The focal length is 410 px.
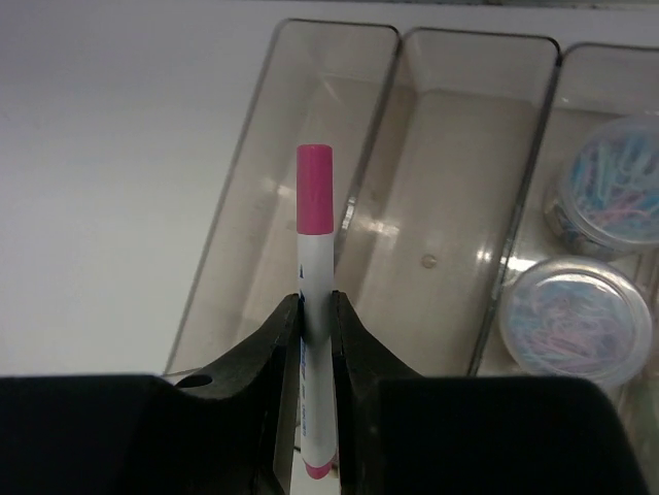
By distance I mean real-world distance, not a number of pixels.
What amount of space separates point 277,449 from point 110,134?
14.57 inches

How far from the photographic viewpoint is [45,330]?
1.152ft

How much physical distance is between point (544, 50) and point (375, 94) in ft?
0.364

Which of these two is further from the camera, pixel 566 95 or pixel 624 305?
pixel 566 95

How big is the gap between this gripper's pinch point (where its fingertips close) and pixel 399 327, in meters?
0.118

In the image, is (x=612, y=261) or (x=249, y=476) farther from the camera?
(x=612, y=261)

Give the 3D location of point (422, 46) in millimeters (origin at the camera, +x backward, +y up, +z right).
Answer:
(-229, 115, 52)

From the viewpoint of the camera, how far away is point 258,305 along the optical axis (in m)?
0.289

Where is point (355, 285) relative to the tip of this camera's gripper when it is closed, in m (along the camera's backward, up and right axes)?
(-0.117, -0.003, 0.021)

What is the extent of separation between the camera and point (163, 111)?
0.348 m

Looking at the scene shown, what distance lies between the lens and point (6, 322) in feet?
1.207

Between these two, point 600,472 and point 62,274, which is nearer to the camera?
point 600,472

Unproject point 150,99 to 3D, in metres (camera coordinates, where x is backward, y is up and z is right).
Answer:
(-0.355, 0.133, -0.159)

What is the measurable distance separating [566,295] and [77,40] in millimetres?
476

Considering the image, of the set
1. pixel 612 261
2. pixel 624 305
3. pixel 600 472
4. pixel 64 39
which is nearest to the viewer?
pixel 600 472

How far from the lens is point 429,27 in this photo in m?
0.283

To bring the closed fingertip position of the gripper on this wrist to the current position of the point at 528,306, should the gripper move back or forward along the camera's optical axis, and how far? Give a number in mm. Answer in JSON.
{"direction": "forward", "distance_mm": 41}

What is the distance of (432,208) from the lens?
259 mm

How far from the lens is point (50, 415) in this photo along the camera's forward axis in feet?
0.106

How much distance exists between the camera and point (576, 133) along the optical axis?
0.753 ft

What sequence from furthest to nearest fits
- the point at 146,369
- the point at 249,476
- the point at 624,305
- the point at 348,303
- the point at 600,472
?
the point at 146,369 → the point at 624,305 → the point at 348,303 → the point at 249,476 → the point at 600,472

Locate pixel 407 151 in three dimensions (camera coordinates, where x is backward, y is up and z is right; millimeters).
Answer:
(-269, 66, 50)

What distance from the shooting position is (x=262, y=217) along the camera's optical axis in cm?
29.9

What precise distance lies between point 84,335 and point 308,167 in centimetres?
29.6

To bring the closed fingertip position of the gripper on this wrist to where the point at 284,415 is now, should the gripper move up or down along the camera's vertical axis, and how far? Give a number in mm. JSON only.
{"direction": "down", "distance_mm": 17}

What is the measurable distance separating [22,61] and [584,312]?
0.547m

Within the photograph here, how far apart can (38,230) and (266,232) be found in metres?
0.238
